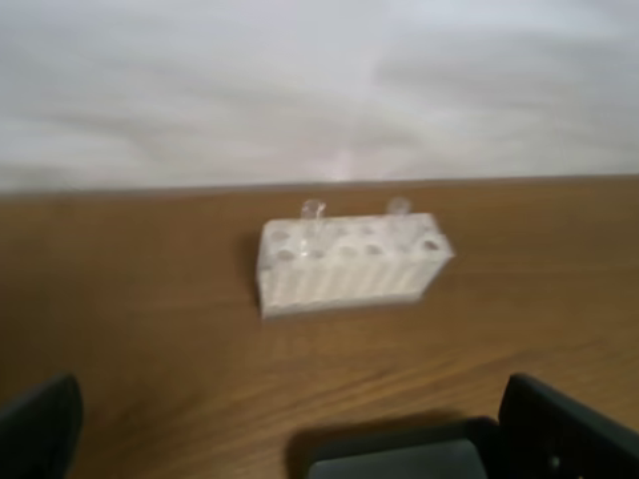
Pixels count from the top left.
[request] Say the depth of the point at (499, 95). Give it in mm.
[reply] 540
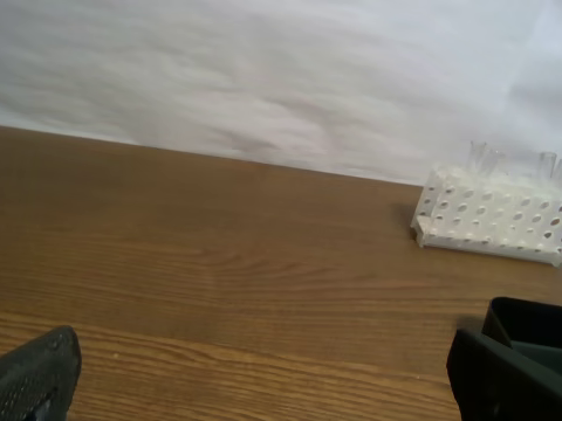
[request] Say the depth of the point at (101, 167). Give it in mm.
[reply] 541
